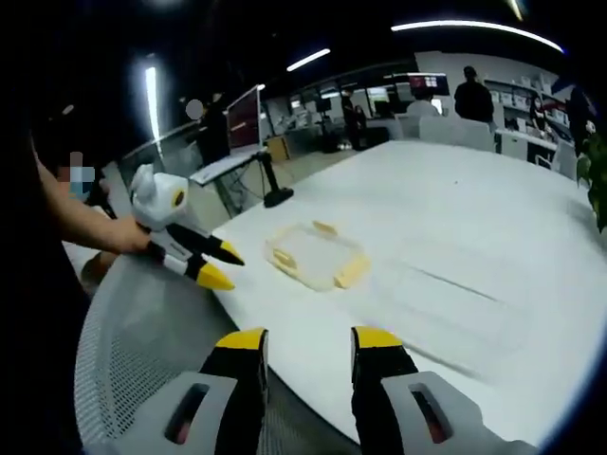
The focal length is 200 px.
The photo places the surface at (389, 275) at a depth of 0.262m.
Along the camera's viewing axis, the surface at (321, 166) is 3.457m out.
From the viewpoint of this photo, the surface at (397, 334) is 0.187m away.
Measured from the camera, the surface at (146, 148) is 3.361m away.
Seen from the camera, the surface at (377, 242) lies at a depth of 0.327m.
The surface at (384, 136) sits 3.400m from the camera.
